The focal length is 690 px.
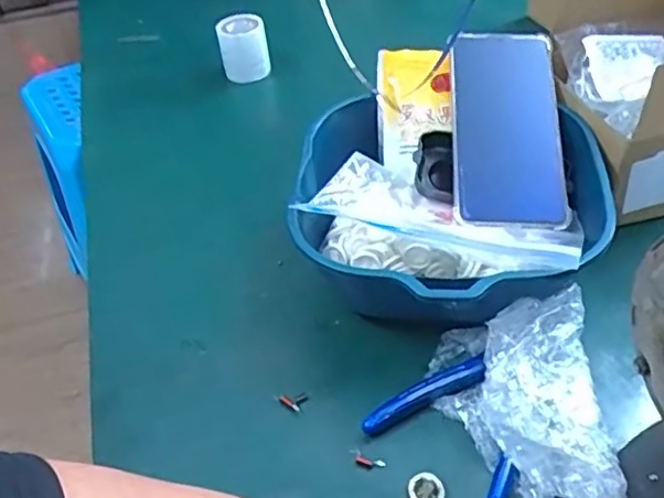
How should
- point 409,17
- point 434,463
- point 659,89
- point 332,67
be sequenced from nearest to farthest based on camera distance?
1. point 434,463
2. point 659,89
3. point 332,67
4. point 409,17

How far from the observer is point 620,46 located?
511 mm

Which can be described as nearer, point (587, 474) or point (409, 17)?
point (587, 474)

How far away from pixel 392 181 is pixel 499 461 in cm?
21.2

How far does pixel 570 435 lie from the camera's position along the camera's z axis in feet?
1.170

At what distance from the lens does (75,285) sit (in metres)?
1.563

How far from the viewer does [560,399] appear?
378mm

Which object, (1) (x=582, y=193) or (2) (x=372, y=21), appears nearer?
(1) (x=582, y=193)

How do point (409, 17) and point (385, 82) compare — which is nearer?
point (385, 82)

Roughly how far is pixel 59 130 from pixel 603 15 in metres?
1.023

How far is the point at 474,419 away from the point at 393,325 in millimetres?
89

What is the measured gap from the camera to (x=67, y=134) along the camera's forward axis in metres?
1.262

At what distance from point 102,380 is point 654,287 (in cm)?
69.4

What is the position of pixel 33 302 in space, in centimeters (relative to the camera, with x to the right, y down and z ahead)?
(-68.1, 12.2, 158.5)

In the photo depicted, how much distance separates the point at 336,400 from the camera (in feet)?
1.395

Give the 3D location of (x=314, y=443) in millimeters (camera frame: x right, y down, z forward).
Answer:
(-10, 116, 410)

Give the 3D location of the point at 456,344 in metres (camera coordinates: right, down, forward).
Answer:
(0.078, 0.060, 0.433)

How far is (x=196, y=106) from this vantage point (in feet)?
2.509

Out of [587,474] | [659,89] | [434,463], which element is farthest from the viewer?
[659,89]

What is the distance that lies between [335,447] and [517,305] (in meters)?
0.136

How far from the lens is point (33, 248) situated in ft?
5.490

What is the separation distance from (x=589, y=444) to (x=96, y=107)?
66.9 cm

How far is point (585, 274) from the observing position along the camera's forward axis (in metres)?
0.435
